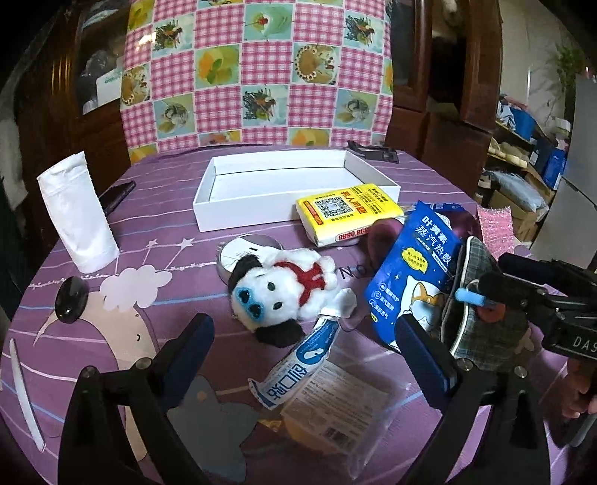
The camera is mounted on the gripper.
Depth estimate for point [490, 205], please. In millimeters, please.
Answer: 931 mm
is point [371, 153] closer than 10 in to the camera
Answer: Nope
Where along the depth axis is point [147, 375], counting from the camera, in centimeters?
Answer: 5.6 cm
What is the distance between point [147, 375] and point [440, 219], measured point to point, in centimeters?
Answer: 23.5 cm
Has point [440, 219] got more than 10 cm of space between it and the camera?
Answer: Yep
